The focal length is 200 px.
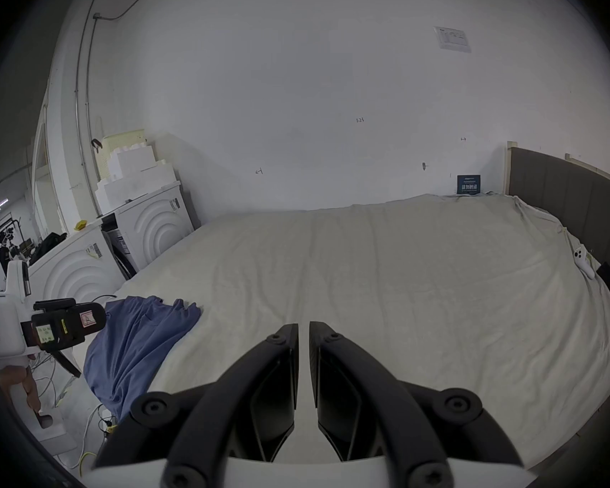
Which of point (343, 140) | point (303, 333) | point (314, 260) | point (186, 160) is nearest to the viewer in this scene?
point (303, 333)

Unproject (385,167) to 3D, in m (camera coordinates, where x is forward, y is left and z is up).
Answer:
(1.030, -0.454, 0.424)

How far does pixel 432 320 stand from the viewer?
36.1 centimetres

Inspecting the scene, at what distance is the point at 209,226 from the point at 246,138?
59.2 centimetres

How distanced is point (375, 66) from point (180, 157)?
144.2 centimetres

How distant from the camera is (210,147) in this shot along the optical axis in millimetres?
1179

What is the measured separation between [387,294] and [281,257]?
385 mm

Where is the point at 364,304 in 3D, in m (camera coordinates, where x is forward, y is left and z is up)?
(0.451, -0.139, -0.141)

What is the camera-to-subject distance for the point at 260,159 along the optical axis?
3.814 ft

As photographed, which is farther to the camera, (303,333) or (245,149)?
(245,149)

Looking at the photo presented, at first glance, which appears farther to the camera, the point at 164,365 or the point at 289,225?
the point at 289,225

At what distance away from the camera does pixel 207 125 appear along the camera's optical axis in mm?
1105

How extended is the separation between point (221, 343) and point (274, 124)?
3.652 feet

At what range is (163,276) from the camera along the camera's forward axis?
28.46 inches

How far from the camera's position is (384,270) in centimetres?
54.1

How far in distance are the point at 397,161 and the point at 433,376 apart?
1.053 metres

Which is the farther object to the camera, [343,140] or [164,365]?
[343,140]

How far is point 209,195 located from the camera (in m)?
1.361

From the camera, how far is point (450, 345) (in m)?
0.295

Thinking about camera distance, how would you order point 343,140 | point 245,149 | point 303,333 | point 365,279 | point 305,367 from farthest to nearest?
point 245,149, point 343,140, point 365,279, point 303,333, point 305,367

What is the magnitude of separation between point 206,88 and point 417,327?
5.270 feet

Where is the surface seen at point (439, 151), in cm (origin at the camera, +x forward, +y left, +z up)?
(90.4, -76.0, 51.8)

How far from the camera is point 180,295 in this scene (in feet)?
1.956
